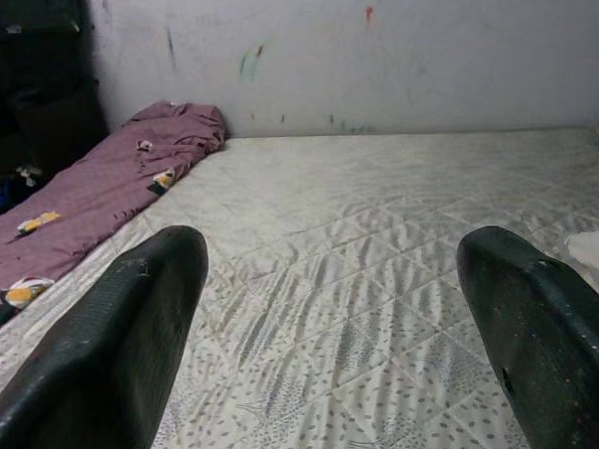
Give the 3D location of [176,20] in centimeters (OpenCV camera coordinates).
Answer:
(-42.1, -69.7, 137.9)

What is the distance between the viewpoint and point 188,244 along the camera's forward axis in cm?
9.2

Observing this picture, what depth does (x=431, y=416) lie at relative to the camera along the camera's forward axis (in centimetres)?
46.8

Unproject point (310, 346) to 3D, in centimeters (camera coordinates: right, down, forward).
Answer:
(1.6, 17.7, 58.4)

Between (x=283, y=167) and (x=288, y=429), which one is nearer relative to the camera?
(x=288, y=429)

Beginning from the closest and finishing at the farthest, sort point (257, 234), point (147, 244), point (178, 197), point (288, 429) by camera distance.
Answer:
point (147, 244), point (288, 429), point (257, 234), point (178, 197)

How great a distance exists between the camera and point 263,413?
1.642 ft

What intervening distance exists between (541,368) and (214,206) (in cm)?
100.4

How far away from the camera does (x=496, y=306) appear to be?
8.2 cm

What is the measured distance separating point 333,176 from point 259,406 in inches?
27.52

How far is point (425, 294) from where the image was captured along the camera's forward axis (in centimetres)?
64.8

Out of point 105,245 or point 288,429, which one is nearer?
point 288,429

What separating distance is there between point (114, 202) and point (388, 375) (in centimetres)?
86.0

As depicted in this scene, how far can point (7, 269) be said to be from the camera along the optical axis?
2.815ft

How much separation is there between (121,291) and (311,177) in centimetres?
105.4

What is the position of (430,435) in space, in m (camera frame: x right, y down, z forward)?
(0.148, 0.239, 0.450)

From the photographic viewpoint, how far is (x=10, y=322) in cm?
73.5

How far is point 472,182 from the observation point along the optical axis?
3.152ft

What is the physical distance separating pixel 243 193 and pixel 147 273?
3.330 feet

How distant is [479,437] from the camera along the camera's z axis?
0.44m

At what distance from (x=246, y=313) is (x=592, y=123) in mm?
1154

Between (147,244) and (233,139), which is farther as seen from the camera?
(233,139)

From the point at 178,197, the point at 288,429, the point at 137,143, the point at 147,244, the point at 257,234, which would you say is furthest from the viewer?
the point at 137,143
